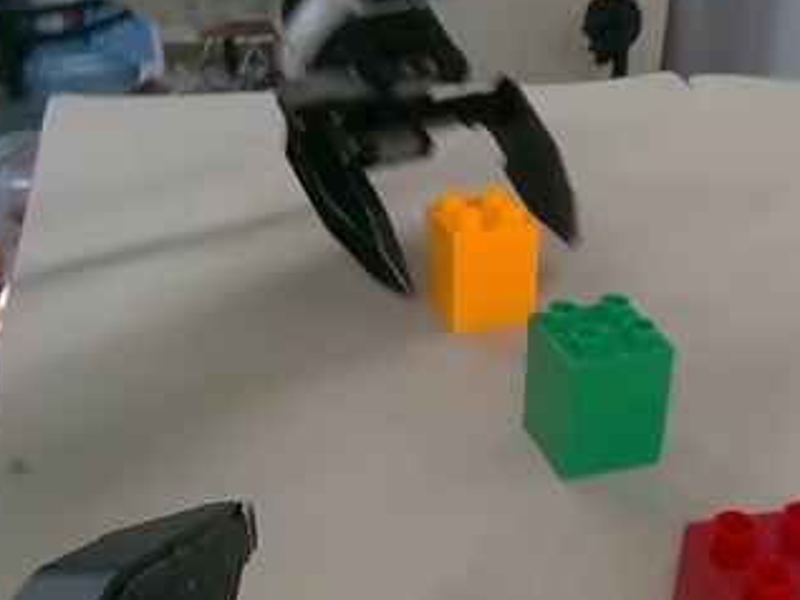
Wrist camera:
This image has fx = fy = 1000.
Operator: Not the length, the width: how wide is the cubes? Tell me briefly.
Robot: Probably around 0.041 m.
